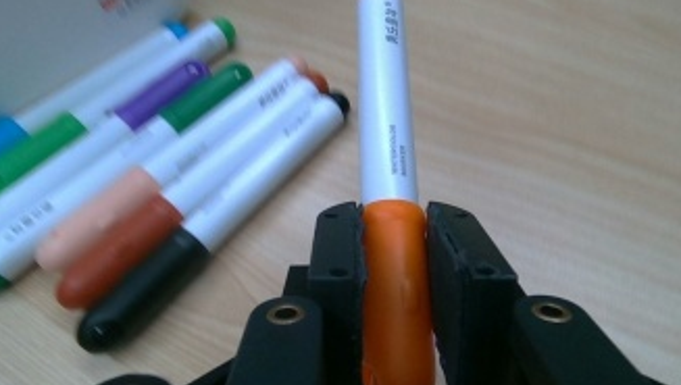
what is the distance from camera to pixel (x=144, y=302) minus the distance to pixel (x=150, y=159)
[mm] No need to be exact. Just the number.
-31

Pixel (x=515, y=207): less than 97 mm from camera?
no

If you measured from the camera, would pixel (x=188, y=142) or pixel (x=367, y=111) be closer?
pixel (x=367, y=111)

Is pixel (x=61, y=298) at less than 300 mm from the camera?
yes

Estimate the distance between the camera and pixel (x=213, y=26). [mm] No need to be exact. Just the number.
229

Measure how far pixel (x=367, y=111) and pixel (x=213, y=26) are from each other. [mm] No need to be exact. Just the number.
134

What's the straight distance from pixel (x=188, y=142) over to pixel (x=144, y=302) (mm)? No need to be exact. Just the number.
67

